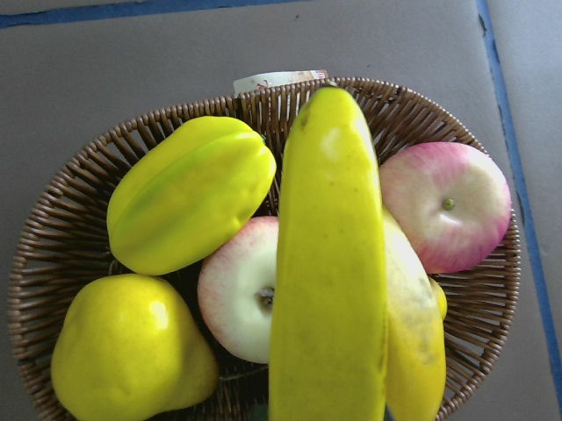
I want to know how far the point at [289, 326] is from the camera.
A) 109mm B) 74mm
A) 109mm
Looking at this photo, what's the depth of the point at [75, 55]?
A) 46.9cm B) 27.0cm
B) 27.0cm
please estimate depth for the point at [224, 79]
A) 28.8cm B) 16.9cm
A) 28.8cm
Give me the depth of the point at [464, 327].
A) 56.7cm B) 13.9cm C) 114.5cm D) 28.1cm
D) 28.1cm
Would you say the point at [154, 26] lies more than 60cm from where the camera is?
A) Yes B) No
B) No
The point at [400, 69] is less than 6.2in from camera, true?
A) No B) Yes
A) No
